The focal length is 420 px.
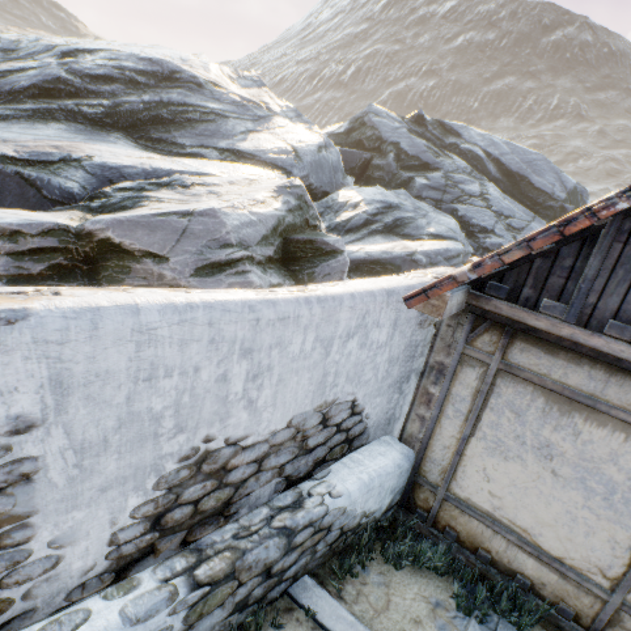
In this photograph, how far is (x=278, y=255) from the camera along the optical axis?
7695mm

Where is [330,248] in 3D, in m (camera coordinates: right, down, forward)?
(0.29, -1.35, 8.44)

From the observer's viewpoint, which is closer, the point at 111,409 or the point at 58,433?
the point at 58,433

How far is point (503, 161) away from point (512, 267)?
2094cm

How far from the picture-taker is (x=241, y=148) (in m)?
14.2

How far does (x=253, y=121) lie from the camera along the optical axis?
54.1ft

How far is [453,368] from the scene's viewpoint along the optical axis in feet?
15.3

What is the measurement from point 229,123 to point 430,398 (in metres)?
14.1

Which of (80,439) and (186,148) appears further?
(186,148)

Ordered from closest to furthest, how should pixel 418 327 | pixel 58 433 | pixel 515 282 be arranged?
pixel 58 433 < pixel 515 282 < pixel 418 327

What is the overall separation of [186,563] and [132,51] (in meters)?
19.1

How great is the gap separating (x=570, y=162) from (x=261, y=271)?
69221mm

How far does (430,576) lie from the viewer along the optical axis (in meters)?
4.68

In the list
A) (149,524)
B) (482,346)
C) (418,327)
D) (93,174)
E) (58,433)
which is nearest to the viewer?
(58,433)

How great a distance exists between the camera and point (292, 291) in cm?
353

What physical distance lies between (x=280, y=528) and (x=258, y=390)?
1339mm

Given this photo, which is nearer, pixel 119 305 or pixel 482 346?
pixel 119 305

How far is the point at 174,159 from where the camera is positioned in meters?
12.4

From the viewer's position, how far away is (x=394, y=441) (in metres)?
5.20

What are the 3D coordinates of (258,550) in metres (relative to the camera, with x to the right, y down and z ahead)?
(-0.49, 2.00, 3.52)

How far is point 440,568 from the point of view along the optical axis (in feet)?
15.6

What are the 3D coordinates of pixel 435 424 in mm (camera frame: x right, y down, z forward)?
(1394, 1277, 4927)

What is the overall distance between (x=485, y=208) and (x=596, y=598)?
17078 mm
